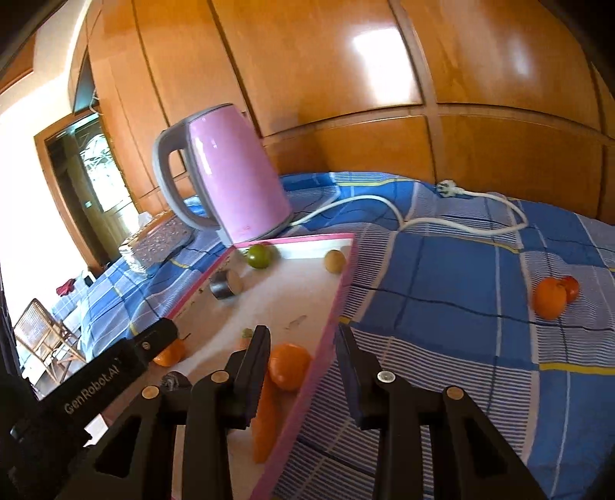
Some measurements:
Estimate the distance that separates the point at (239,180) and the point at (184,135). (in millimeters) No need to be exact. Approx. 118 mm.
Estimate the distance that separates the point at (392,352) and the point at (374,462). (in millimeters) No need to be exact. Approx. 88 mm.
Estimate the distance that separates the point at (334,75) and the point at (372,190). (in millimeters) No need to be exact. Approx. 238 mm.
Quick one: the point at (392,352) nearer the lens than the point at (391,101)? Yes.
If I'm looking through this camera, how far away is the point at (334,75), in millimeters? No need to be exact. Approx. 329 mm.
Give me the range from the camera to the point at (372,190). (in millimeters) No need to be exact. Approx. 412 mm.
how far away is the point at (374,462) from the camera in this shot
(in millimeters) No need to be exact. Approx. 103 mm.
